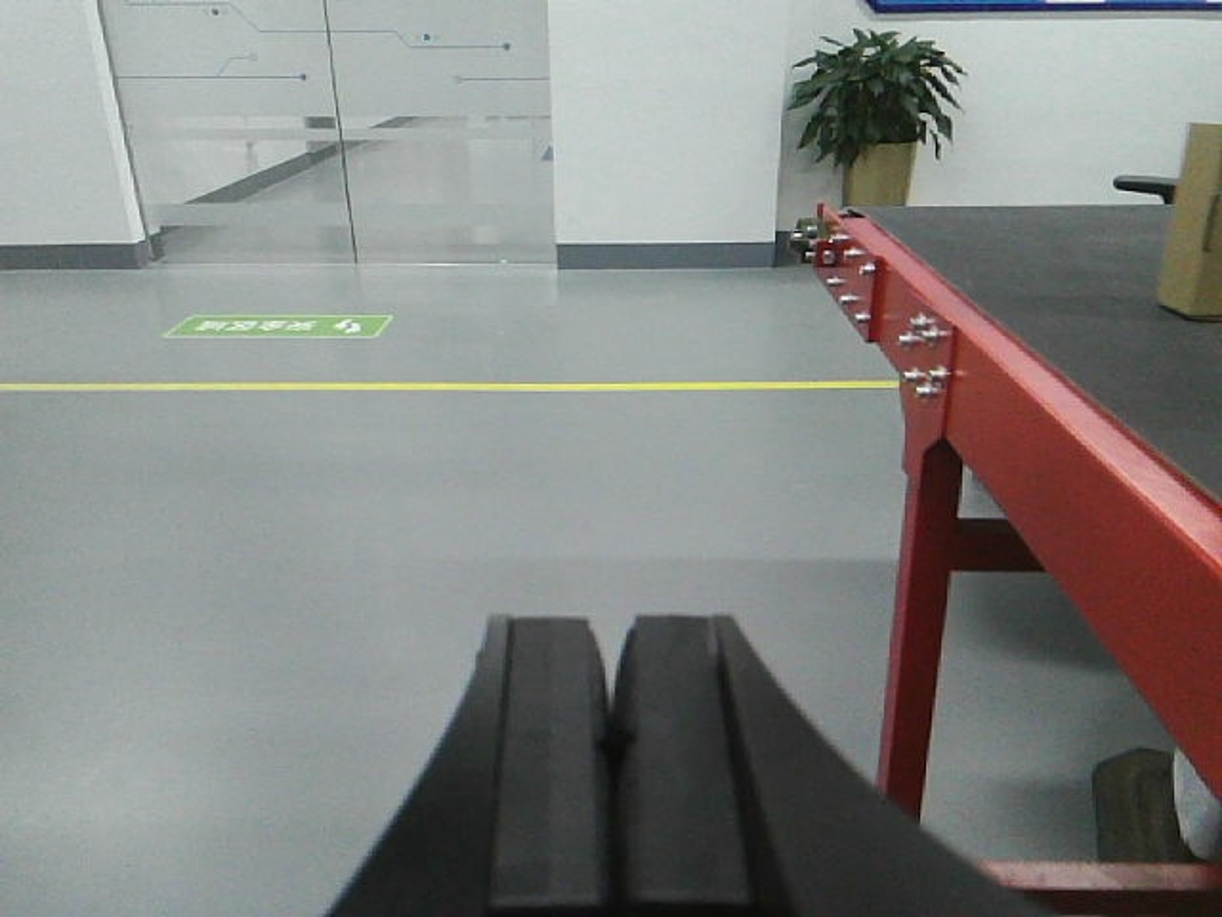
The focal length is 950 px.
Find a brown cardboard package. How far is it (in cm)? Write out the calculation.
Position in the image: (1192, 218)
Edges: (1189, 128), (1189, 318)
Size in the image = 318 - 128 = 190 px
Physical size: about 16.7 cm
Distance from the camera = focal length * physical size / size in the image = 950 * 16.7 / 190 = 83.5 cm
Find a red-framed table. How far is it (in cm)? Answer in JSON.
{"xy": [995, 383], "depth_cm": 74.1}
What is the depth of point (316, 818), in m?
1.30
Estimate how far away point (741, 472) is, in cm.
224.9
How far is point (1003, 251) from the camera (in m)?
1.06
